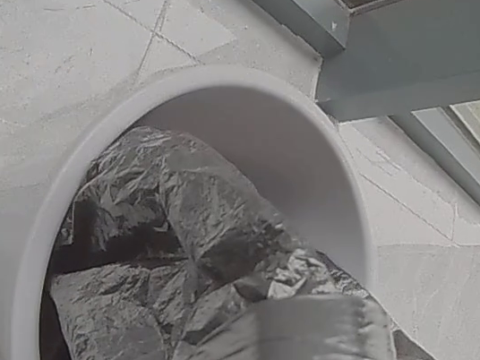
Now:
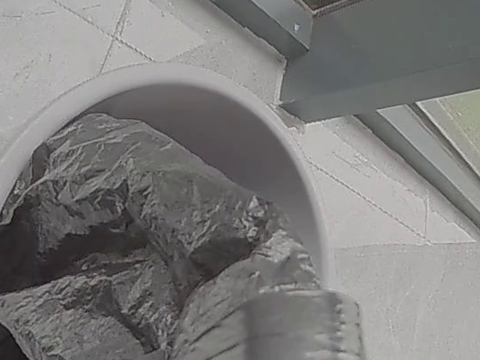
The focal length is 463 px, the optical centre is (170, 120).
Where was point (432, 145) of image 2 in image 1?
[463, 147]
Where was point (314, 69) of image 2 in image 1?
[350, 68]
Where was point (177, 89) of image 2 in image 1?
[236, 91]
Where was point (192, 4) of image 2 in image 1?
[231, 1]
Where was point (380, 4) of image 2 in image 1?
[418, 4]
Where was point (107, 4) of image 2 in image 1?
out of view
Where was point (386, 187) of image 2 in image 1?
[416, 188]
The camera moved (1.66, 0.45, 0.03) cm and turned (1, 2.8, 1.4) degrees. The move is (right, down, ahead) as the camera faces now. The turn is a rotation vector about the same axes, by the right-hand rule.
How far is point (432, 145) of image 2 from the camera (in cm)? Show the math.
Same point in image 1: (463, 147)
Lens distortion: too large to triangulate
Depth by eye: about 85.7 cm
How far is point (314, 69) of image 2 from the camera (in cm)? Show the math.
Same point in image 1: (350, 68)
Lens distortion: too large to triangulate
Depth by eye: about 60.0 cm
